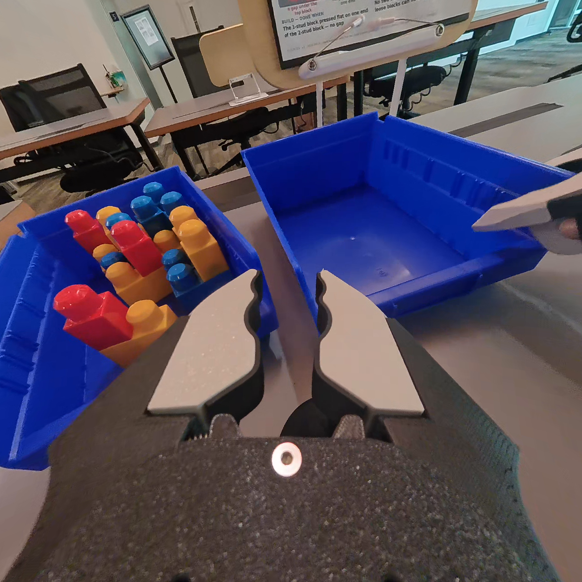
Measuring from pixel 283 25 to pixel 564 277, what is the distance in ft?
1.472

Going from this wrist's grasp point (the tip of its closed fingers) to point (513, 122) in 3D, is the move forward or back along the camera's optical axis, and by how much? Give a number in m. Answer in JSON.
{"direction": "forward", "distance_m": 0.351}

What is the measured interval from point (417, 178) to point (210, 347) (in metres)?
0.340

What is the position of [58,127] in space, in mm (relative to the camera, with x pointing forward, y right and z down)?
(1474, -1404, -989)

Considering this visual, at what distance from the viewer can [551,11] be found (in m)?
3.987

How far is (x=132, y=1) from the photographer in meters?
4.418

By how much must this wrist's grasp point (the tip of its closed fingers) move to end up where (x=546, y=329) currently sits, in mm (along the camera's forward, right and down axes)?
(62, 216, 42)

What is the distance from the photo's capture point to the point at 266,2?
12.53 inches

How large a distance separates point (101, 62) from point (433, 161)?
471.8cm

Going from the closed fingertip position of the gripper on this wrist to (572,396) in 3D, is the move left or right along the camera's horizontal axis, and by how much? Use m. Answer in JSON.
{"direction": "right", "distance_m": 0.199}

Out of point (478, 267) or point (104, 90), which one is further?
point (104, 90)

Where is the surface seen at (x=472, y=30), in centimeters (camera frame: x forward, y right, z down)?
(142.8, 106.3, -152.2)

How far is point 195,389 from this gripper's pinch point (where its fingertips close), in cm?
8.9

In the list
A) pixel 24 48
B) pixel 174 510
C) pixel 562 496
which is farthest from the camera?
pixel 24 48

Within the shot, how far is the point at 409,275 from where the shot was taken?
0.889 feet

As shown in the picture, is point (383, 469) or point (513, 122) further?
point (513, 122)

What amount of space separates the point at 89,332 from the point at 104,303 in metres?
0.027

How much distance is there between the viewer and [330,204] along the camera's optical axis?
40.3 centimetres

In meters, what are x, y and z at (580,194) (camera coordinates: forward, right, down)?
(0.154, 0.182, -0.061)

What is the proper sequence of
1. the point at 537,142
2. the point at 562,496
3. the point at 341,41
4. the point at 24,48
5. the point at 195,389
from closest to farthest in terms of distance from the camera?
the point at 195,389, the point at 562,496, the point at 341,41, the point at 537,142, the point at 24,48

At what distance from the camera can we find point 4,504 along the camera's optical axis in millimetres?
189

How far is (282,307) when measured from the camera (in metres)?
0.275

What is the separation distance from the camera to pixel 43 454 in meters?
0.167

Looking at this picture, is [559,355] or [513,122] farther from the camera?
[513,122]

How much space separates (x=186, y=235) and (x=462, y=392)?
0.759 feet

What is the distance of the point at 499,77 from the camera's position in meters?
3.098

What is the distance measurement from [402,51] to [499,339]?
1.393ft
